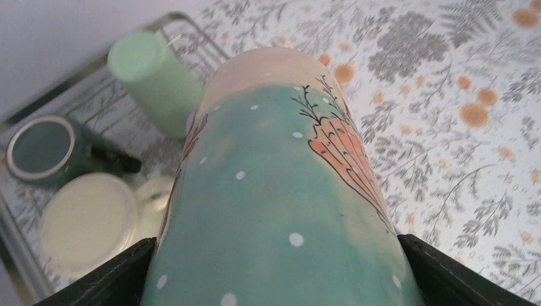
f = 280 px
<question>If a push sent the mint-green tumbler sliding toward the dark green-black mug, which direction would it head from the camera's viewpoint, left or right?</question>
<answer>left</answer>
<question>Asked which side of the dark green-black mug the mint-green tumbler is on, which answer would be a lie, right or left?</question>
<answer>left</answer>
<question>Treated as a south-up map, would the dark green-black mug lie to the north of the mint-green tumbler?</question>
<answer>yes</answer>
